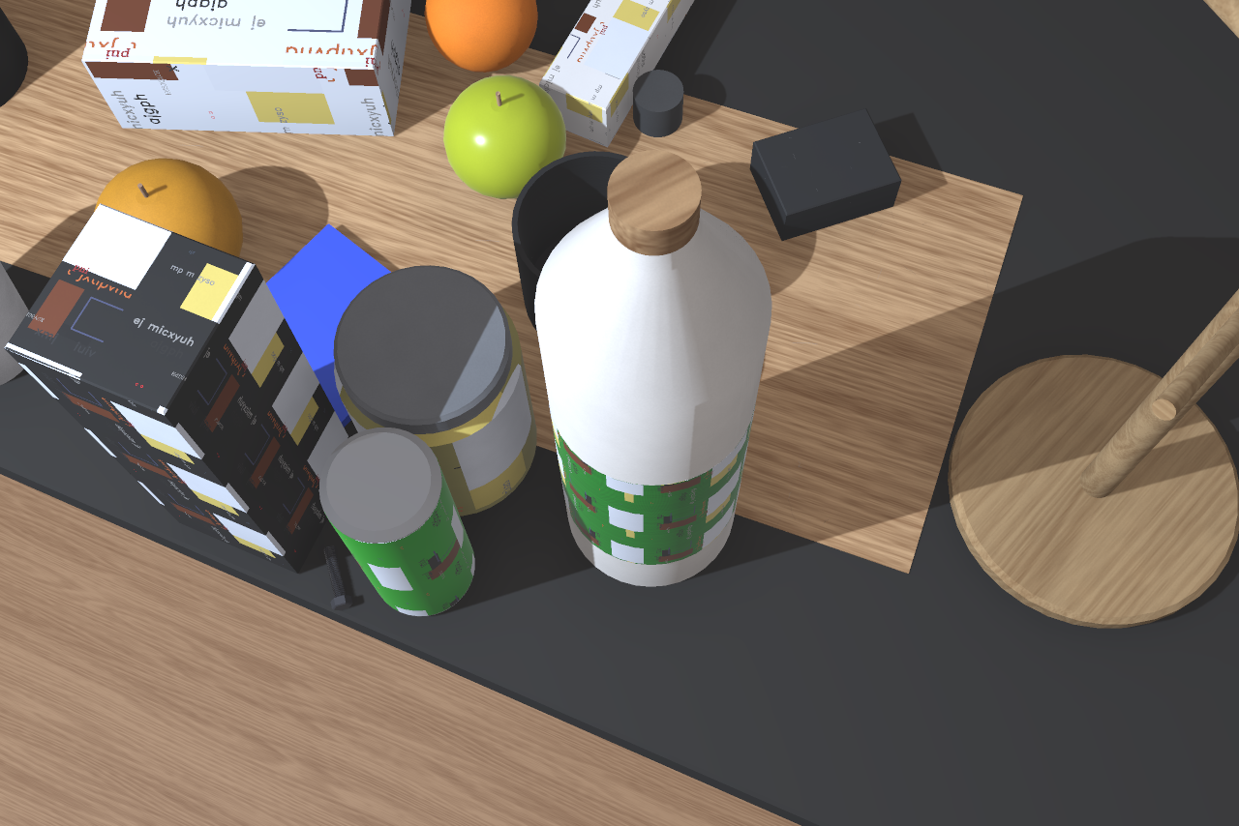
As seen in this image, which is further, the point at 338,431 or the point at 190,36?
the point at 190,36

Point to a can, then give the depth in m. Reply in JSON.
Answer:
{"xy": [399, 519], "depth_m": 0.583}

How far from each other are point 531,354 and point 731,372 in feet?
0.923

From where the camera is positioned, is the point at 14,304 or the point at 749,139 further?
the point at 749,139

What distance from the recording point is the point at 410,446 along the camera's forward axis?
59.6cm

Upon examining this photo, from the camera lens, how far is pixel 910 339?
759 mm

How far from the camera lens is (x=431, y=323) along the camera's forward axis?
62.6 cm

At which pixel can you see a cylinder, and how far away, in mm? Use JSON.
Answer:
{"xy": [657, 103], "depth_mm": 791}

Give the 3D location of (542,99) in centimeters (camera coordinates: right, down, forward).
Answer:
(-4.2, -17.3, 75.7)

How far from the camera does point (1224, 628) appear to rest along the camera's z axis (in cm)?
69.4

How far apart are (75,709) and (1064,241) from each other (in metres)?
1.179

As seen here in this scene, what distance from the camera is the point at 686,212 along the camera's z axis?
0.433m

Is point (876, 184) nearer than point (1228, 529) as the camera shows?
No

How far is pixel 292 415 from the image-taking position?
2.064 ft

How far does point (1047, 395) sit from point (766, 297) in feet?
0.941

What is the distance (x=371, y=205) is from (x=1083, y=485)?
42.4 centimetres

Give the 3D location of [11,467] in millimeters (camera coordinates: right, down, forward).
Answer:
(-327, 29, 740)

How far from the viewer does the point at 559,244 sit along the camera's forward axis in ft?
1.687

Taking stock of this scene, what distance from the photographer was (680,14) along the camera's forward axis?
834 millimetres
